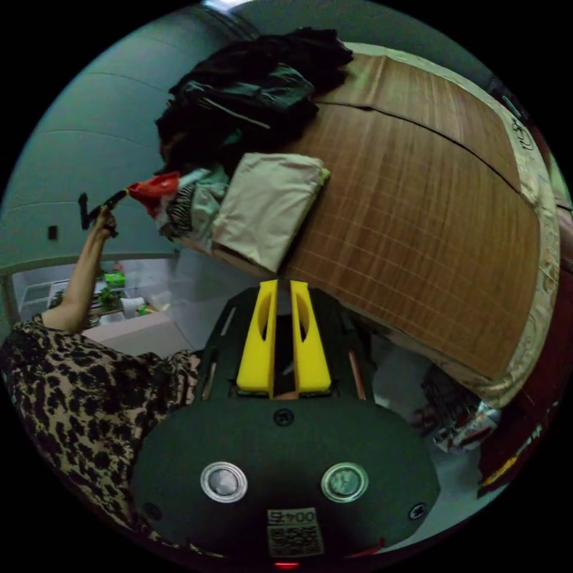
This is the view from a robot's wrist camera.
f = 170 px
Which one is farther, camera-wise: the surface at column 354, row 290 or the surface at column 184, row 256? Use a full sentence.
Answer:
From the camera's viewpoint, the farther of the surface at column 354, row 290 and the surface at column 184, row 256 is the surface at column 184, row 256.
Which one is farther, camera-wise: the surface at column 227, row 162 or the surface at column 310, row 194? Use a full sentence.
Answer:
From the camera's viewpoint, the farther of the surface at column 227, row 162 and the surface at column 310, row 194 is the surface at column 227, row 162.
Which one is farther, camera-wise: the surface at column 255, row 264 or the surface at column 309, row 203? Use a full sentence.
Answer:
From the camera's viewpoint, the farther of the surface at column 255, row 264 and the surface at column 309, row 203 is the surface at column 255, row 264.
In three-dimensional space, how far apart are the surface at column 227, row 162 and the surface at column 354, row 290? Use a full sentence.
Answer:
The Euclidean distance from the surface at column 227, row 162 to the surface at column 354, row 290 measures 642 millimeters.
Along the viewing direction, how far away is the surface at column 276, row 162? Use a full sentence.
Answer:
The photo places the surface at column 276, row 162 at a depth of 398 millimeters.
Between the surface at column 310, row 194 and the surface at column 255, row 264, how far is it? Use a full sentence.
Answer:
Measured point to point, the surface at column 255, row 264 and the surface at column 310, row 194 are 272 millimeters apart.
